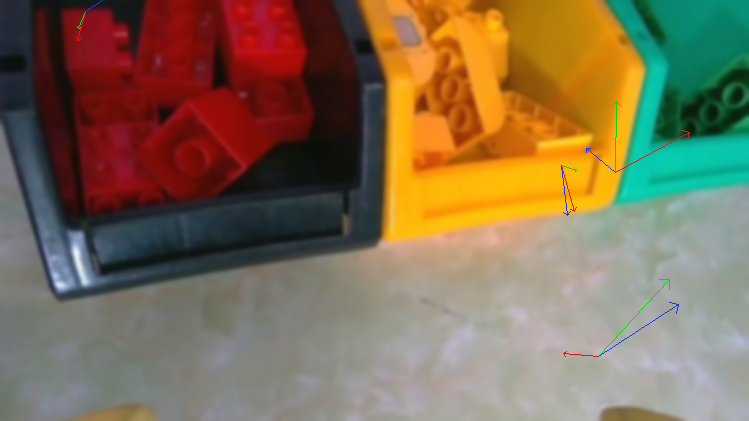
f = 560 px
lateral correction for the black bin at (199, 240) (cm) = 6.4 to the left
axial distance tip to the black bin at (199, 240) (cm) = 10.2
